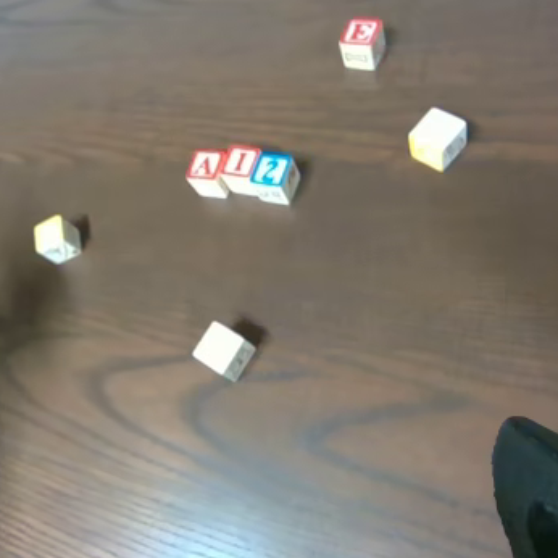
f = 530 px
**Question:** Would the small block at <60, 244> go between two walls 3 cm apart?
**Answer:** No.

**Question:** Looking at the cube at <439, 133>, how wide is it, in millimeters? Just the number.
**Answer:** 38

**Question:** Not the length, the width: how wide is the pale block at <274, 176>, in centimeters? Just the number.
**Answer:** 4.1

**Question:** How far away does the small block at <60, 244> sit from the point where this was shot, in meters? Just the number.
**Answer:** 0.489

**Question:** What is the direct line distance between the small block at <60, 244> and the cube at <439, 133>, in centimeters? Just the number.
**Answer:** 33.9

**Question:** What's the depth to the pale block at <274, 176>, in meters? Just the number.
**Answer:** 0.426

